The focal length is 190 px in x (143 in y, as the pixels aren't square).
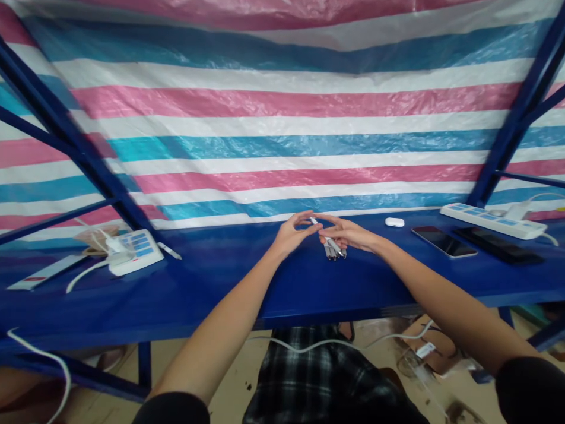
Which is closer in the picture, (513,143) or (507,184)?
(513,143)

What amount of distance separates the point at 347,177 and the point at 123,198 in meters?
0.694

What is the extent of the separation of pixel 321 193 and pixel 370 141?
25.8cm

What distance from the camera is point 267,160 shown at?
0.571 meters

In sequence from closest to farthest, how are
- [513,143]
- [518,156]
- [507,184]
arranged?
[513,143]
[518,156]
[507,184]

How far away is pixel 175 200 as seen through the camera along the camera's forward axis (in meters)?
0.669

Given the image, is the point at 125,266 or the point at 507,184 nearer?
the point at 125,266

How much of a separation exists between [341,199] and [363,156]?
19.8cm

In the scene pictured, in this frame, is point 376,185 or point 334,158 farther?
point 376,185

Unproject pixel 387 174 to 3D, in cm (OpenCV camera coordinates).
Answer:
(36.5, -17.3, 60.0)

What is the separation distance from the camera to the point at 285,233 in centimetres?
41.8

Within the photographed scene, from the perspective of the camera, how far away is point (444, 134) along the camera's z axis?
490 millimetres

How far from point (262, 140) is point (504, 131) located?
0.676 m

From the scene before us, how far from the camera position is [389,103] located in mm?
486

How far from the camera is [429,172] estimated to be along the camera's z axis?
22.16 inches

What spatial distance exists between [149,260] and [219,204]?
28.1cm

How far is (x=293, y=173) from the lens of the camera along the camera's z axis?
1.974ft

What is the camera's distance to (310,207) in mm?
651

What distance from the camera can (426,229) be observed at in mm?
706

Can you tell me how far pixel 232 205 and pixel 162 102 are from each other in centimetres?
38.1

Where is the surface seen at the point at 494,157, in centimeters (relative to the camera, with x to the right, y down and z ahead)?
(64.0, -21.9, 47.6)

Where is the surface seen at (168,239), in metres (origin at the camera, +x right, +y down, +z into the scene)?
(-0.415, 0.136, 0.763)

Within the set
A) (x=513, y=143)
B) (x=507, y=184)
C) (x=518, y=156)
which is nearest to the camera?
(x=513, y=143)
